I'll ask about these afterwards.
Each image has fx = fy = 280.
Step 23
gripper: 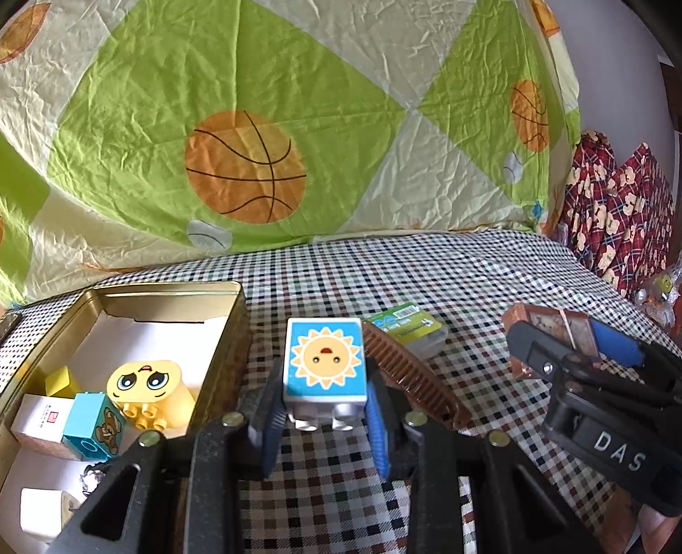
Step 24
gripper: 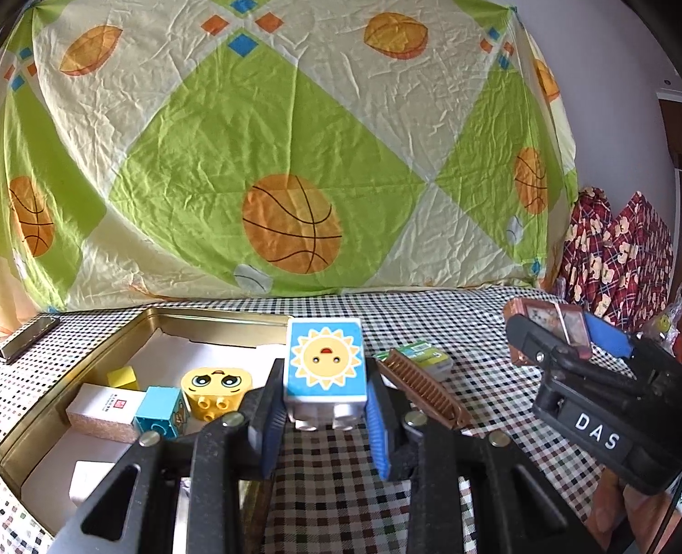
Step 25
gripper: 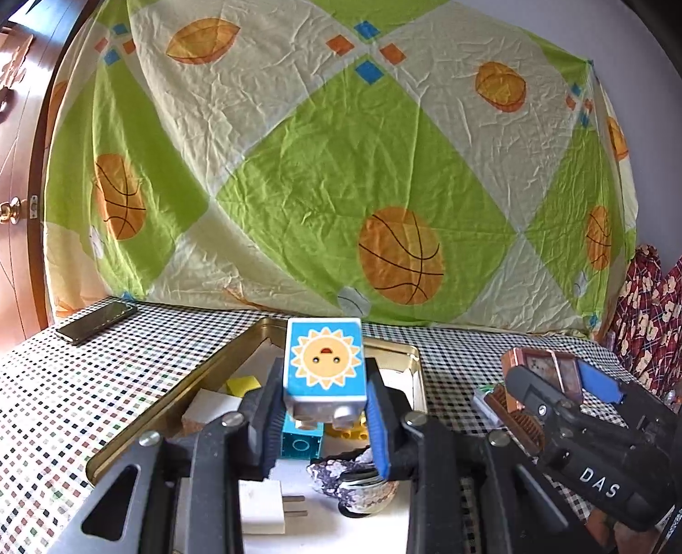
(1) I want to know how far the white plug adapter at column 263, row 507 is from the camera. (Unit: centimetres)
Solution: 11.6 cm
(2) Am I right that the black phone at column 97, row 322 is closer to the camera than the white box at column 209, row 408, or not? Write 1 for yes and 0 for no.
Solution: 0
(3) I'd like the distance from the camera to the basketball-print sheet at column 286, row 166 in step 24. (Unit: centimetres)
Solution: 38.4 cm
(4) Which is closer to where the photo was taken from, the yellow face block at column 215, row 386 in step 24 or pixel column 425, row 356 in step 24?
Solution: The yellow face block at column 215, row 386 in step 24
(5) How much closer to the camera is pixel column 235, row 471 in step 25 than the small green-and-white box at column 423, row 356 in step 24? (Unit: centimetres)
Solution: 21.5 cm
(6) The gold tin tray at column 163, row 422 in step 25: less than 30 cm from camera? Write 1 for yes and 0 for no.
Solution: 1
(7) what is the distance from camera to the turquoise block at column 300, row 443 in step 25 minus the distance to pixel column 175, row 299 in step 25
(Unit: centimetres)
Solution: -24.7 cm
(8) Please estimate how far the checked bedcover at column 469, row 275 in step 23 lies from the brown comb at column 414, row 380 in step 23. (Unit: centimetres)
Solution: 22.9 cm
